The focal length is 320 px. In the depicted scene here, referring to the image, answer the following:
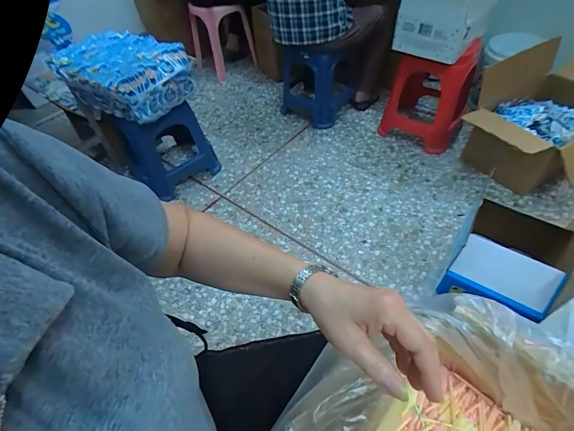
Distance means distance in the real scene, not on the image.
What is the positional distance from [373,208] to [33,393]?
4.479ft

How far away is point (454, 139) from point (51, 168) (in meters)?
1.820

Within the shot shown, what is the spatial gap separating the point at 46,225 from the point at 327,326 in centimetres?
22.1

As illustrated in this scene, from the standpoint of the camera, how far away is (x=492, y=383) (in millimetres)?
391

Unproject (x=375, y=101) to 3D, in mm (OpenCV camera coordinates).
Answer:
(585, -750, 2100)

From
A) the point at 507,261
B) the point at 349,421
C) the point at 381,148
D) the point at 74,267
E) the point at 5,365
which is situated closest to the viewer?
the point at 5,365

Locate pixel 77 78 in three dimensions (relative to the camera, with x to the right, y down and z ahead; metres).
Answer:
(-0.774, -0.507, 1.214)

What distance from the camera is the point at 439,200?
1425mm

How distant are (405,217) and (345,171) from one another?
38.0cm

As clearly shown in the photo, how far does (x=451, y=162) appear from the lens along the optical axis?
1.569 m

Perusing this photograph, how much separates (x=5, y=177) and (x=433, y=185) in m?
1.571

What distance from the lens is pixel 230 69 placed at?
2.375m

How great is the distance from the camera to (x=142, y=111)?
1183 millimetres

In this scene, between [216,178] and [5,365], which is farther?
[216,178]

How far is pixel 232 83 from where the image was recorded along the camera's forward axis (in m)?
2.262

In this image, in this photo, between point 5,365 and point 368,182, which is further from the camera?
point 368,182

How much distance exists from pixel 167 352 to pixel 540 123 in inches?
69.31

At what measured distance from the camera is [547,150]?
3.833 feet

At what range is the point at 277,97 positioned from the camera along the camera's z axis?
2.105 meters

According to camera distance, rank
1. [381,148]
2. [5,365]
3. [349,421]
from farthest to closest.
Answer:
[381,148]
[349,421]
[5,365]

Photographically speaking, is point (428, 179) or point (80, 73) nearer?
point (80, 73)

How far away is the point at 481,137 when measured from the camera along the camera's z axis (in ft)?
4.311

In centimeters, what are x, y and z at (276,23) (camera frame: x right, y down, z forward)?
(-4.6, -90.9, 152.6)
